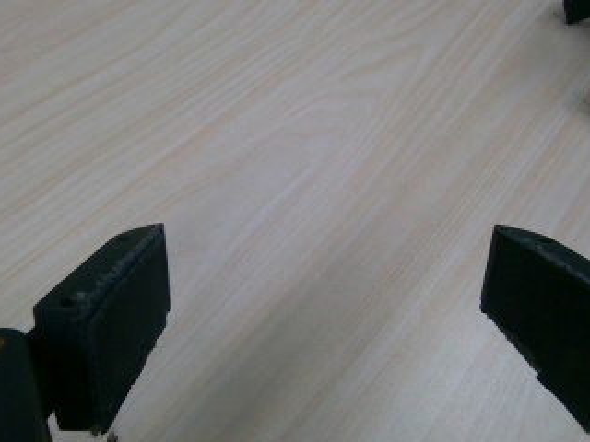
| the point at 347,17 farther than the point at 426,360 by | 96 mm |
| the point at 544,59 depth from viewpoint | 278 mm |
| depth to the point at 460,166 | 231 mm |
